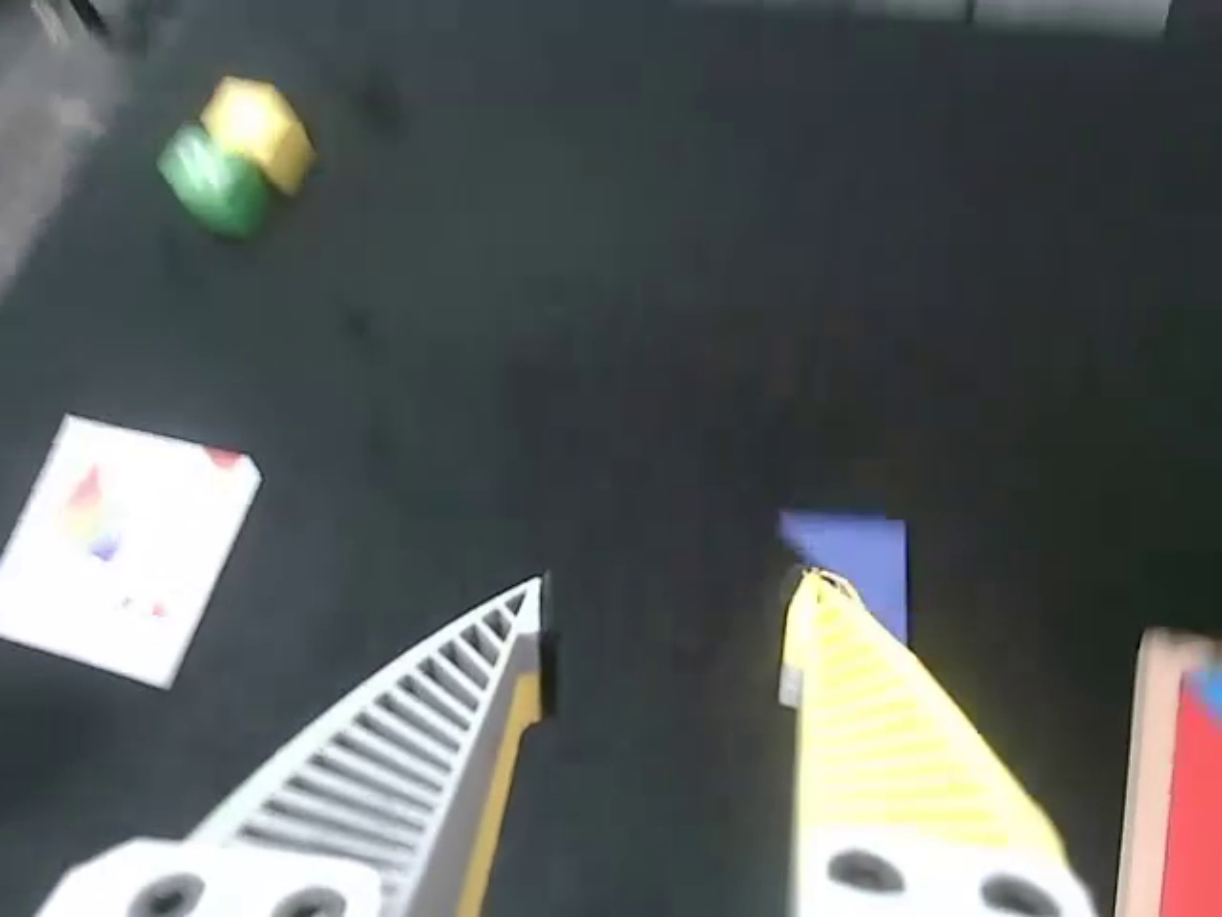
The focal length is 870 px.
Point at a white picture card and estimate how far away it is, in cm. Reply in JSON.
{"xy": [125, 545], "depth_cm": 38.5}
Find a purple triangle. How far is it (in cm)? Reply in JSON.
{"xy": [854, 554], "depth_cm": 32.5}
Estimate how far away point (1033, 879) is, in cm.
7.2
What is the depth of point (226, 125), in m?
0.414
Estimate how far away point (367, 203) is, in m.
0.421
